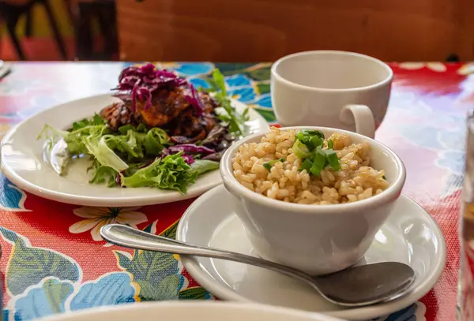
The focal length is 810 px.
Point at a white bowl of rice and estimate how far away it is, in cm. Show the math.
Location: (312, 194)
Opposite edges: (225, 186), (394, 200)
Apparent span = sqrt((394 - 225)^2 + (200 - 186)^2) = 170 px
True span ≈ 9.9 cm
Depth = focal length * true span / apparent span = 810 * 9.9 / 170 = 47.2 cm
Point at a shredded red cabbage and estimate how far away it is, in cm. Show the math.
Location: (153, 83)
Opposite edges: (118, 77), (198, 95)
Apparent span = sqrt((198 - 118)^2 + (95 - 77)^2) = 82 px
True span ≈ 6.8 cm
Depth = focal length * true span / apparent span = 810 * 6.8 / 82 = 67.2 cm
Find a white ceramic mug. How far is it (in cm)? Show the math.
Location: (331, 90)
Opposite edges: (271, 87), (389, 95)
Apparent span = sqrt((389 - 271)^2 + (95 - 87)^2) = 118 px
True span ≈ 9.2 cm
Depth = focal length * true span / apparent span = 810 * 9.2 / 118 = 63.2 cm
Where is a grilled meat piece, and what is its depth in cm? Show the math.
Location: (167, 113)
Opposite edges: (100, 112), (216, 117)
Apparent span = sqrt((216 - 100)^2 + (117 - 112)^2) = 116 px
True span ≈ 9.4 cm
Depth = focal length * true span / apparent span = 810 * 9.4 / 116 = 65.6 cm
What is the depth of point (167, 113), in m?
0.654
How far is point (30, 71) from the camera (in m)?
0.807
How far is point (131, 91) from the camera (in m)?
0.667
